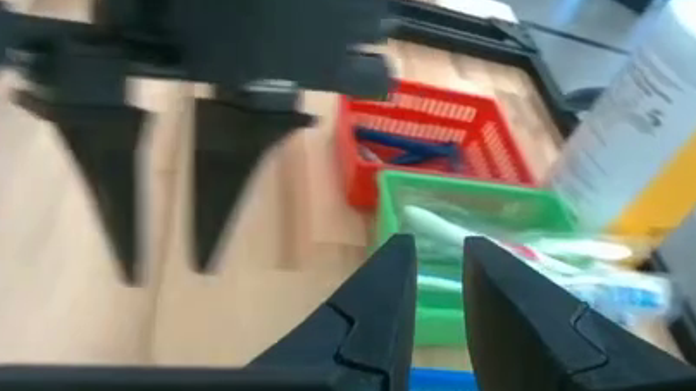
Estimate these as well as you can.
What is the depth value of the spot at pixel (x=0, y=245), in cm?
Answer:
~33.0 centimeters
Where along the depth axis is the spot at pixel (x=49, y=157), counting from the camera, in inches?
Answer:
~15.0 inches
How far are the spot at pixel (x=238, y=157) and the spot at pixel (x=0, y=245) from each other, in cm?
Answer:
~19.0 centimeters
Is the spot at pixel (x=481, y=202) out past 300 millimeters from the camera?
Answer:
yes
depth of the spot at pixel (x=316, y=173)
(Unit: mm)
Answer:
~444 millimeters
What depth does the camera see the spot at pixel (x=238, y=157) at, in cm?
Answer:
~22.2 centimeters
